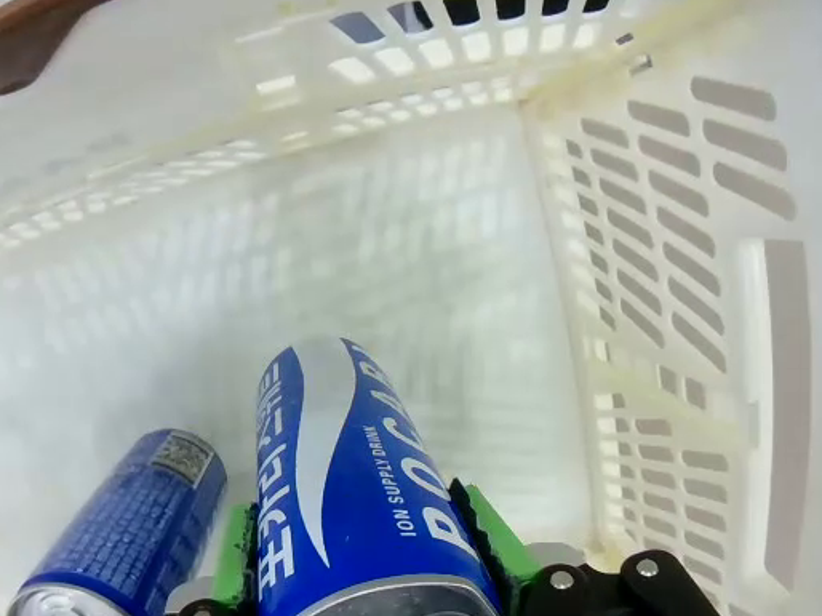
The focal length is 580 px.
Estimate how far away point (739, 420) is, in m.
0.141
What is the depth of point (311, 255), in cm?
25.2
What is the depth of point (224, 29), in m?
0.084
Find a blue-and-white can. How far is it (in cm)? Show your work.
Position in the image: (351, 468)
Edges: (256, 547), (458, 513)
Size in pixels = √((458 − 256)² + (547 − 513)²) = 205 px
Physical size ≈ 4.6 cm
Distance from the camera = focal length × physical size / size in pixels = 580 × 4.6 / 205 = 13.0 cm
